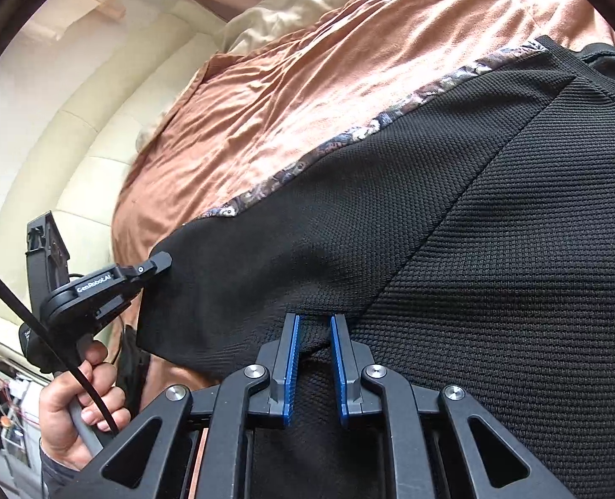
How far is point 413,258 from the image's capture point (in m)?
0.141

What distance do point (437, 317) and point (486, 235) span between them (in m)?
0.054

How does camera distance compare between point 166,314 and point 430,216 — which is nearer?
point 430,216

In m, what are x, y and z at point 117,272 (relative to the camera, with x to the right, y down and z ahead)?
(-0.158, 0.018, 0.175)

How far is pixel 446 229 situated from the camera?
0.446ft

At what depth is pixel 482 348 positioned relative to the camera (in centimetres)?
9.7

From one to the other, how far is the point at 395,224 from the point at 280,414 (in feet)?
0.410

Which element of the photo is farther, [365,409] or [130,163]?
[130,163]

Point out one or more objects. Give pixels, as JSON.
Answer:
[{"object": "black cable", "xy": [30, 319]}]

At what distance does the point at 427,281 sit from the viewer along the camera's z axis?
0.131 metres

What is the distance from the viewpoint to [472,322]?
0.108 m

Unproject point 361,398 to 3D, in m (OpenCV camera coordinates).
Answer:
(0.018, 0.051, 0.079)

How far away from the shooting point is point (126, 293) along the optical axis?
0.186m

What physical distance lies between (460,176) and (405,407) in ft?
0.452

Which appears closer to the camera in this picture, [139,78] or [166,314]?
[166,314]

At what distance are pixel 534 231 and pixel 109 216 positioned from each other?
3.252 ft

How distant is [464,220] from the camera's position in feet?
0.431

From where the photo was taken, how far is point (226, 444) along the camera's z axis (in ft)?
0.176
